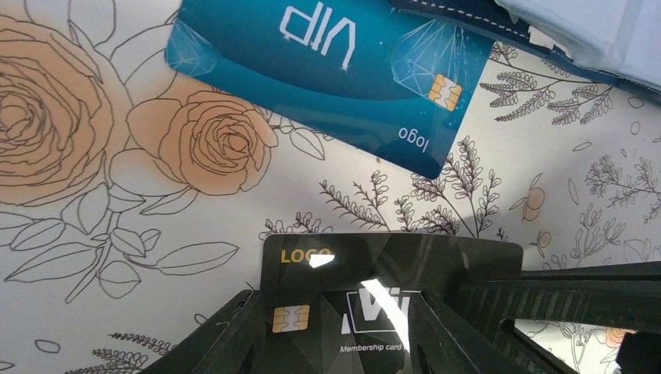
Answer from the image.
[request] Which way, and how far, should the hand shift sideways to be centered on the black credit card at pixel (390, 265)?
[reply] right 0.7 inches
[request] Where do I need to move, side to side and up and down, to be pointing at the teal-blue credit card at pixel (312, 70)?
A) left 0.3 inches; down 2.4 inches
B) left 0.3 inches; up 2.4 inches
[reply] B
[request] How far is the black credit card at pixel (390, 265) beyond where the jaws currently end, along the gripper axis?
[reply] 0.7 inches
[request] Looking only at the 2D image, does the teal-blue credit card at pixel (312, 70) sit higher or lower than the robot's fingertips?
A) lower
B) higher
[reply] B
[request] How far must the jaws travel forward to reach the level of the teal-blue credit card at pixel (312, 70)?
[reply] 0.8 inches
